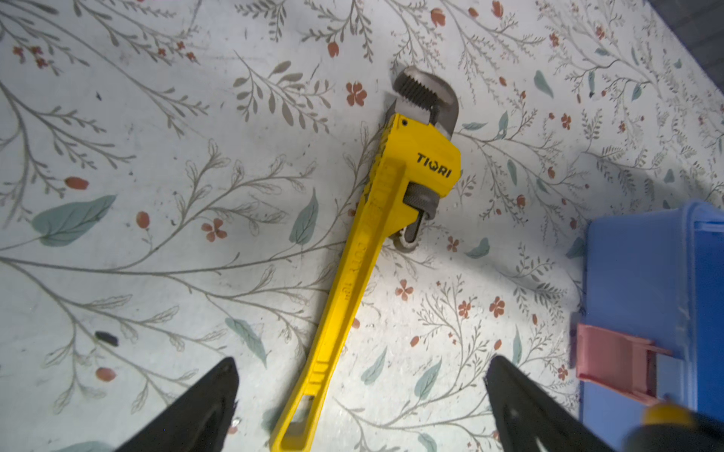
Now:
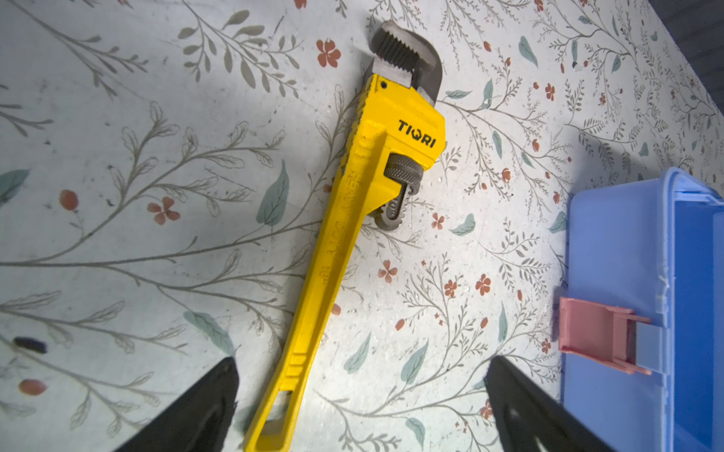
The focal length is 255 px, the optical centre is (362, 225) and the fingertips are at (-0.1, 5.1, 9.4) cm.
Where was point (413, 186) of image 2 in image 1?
[429, 212]
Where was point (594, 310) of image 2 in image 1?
[613, 339]
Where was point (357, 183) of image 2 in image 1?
[378, 209]
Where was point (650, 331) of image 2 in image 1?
[670, 364]
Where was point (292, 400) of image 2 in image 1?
[314, 405]
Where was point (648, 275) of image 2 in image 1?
[668, 306]
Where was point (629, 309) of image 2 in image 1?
[649, 339]
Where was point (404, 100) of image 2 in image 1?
[422, 135]
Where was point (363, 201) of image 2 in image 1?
[383, 225]
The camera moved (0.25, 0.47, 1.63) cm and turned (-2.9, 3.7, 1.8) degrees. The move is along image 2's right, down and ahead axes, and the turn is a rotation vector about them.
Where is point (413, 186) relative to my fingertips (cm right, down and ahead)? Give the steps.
Same point in image 1: (429, 212)
Lens distortion: small
Corrected for the turn = (429, 212) rotated by (2.9, -3.7, -1.8) degrees = (411, 197)
Disparity in y = 197 - 186 = 11 px
Pixels from centre = 197 - 225 = -28 px
Depth = (focal length * move down - pixels from centre * move ahead) / disparity = (255 * 0.47 - (-28) * 1.63) / 11 = (119.85 - (-45.64)) / 11 = 165.49 / 11 = 15.0 cm
Right of the camera = (x - centre x) * depth / focal length = (413 - 362) * 15.0 / 255 = 3.0 cm
Down from the camera = (y - centre y) * depth / focal length = (186 - 225) * 15.0 / 255 = -2.3 cm
Offset = (right, down, depth) - fingertips = (3.0, -2.3, 15.0) - (-0.1, 5.1, 9.4) = (3.1, -7.4, 5.6) cm
Between the fingers? no
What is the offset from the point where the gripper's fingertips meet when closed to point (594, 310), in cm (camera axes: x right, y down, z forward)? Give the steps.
Same point in image 1: (613, 339)
Lens distortion: small
Corrected for the turn = (613, 339) rotated by (2.9, -3.7, -1.8) degrees = (581, 311)
Disparity in x = 581 - 594 = -13 px
Pixels from centre = 581 - 362 = 219 px
Depth = (focal length * move right - pixels from centre * move ahead) / disparity = (255 * 0.25 - 219 * 1.63) / (-13) = (63.75 - 356.97) / (-13) = -293.22 / (-13) = 22.6 cm
Right of the camera ~ 20.7 cm
Down from the camera ~ 7.1 cm
Offset = (right, down, depth) - fingertips = (20.7, 7.1, 22.6) - (-0.1, 5.1, 9.4) = (20.8, 2.0, 13.2) cm
Between the fingers? no
